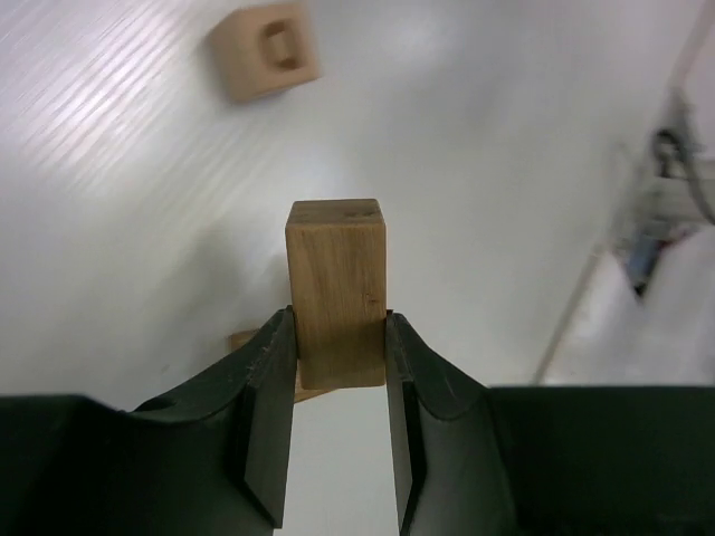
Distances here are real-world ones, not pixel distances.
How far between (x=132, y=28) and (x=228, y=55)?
0.035 m

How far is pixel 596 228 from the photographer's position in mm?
399

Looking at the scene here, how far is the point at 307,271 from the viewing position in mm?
134

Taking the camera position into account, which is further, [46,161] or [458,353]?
[458,353]

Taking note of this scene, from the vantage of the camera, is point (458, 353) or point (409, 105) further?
point (458, 353)

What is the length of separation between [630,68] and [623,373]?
31.4 cm

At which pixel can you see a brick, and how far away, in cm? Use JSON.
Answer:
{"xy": [335, 279], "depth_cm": 13.5}

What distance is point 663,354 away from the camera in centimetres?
55.0

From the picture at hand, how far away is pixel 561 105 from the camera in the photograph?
33.5cm

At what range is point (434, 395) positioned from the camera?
78 mm

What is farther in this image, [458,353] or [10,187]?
[458,353]

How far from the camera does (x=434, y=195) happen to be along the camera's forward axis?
10.52 inches

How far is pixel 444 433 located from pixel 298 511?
229mm

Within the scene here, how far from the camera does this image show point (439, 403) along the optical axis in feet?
0.239

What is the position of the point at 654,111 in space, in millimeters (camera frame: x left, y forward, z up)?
(-293, 434, 158)

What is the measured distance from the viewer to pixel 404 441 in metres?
0.091

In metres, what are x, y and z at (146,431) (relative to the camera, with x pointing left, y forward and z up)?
(0.022, 0.044, -0.017)

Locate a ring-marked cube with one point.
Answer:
(266, 50)

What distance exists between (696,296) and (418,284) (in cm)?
53.5
